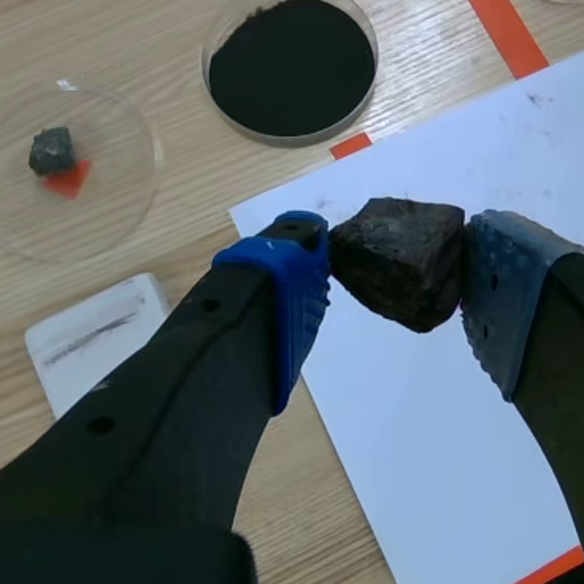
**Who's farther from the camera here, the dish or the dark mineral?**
dish

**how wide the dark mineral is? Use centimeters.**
3.1

